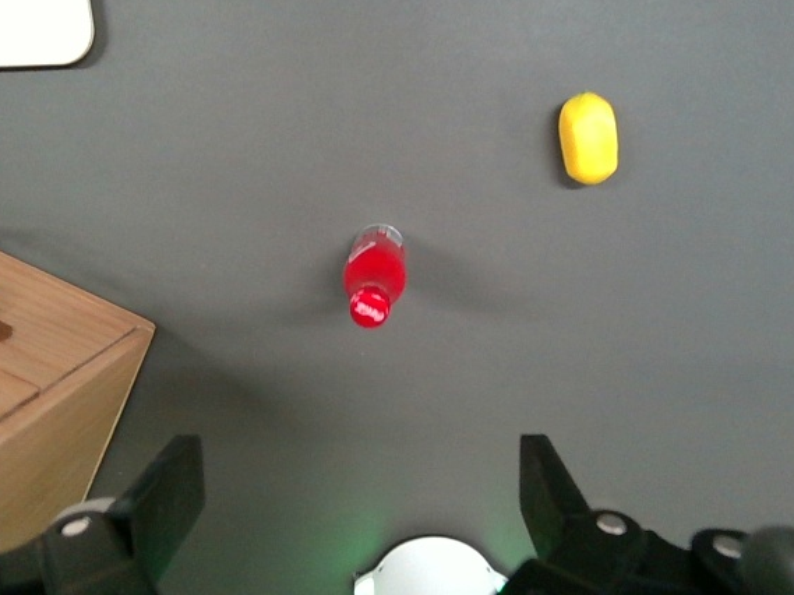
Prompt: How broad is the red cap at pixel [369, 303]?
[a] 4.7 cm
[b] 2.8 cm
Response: b

